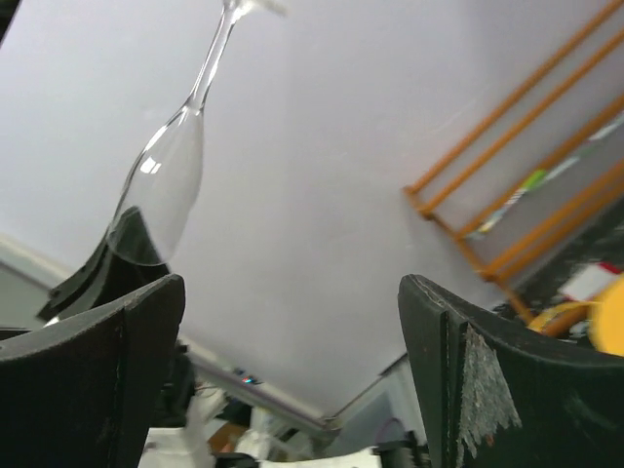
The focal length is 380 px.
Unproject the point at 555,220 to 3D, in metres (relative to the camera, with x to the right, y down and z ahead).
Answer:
(0.357, -0.025, 0.559)

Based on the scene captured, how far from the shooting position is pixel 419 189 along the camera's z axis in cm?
67.2

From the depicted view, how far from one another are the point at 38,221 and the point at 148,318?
72.7cm

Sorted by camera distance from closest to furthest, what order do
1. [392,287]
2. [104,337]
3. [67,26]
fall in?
[104,337] → [67,26] → [392,287]

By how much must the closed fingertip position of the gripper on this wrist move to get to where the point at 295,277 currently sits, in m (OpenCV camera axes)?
(-0.026, 0.063, 0.622)

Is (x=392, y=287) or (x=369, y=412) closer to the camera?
(x=392, y=287)

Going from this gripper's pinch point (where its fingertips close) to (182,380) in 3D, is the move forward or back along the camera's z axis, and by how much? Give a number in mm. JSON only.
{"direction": "forward", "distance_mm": 306}

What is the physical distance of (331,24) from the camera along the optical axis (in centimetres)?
57.2

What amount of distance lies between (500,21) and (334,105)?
0.915ft

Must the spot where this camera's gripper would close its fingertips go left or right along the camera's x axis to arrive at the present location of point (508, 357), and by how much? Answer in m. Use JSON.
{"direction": "right", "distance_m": 0.045}

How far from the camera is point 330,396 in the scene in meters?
0.920

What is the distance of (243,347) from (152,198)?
0.610 meters

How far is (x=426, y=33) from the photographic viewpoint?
0.584 m

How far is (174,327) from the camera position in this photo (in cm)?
13.5

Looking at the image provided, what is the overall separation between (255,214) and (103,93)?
31.1cm

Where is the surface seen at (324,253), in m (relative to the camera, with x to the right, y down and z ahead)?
(0.022, 0.030, 0.748)

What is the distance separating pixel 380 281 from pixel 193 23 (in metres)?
0.555

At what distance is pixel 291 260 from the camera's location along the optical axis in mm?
754

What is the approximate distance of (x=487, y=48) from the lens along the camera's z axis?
0.594m

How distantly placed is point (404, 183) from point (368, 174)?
0.069m

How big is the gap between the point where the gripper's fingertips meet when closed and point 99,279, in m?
0.253

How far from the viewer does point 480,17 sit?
0.575 m

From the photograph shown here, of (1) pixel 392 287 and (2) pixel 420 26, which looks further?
(1) pixel 392 287

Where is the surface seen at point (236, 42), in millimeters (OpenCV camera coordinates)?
(-115, -293, 573)

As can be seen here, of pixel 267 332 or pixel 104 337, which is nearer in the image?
pixel 104 337

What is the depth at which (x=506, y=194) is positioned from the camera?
0.676 meters

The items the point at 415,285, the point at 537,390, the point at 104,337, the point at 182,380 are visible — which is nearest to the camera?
the point at 537,390
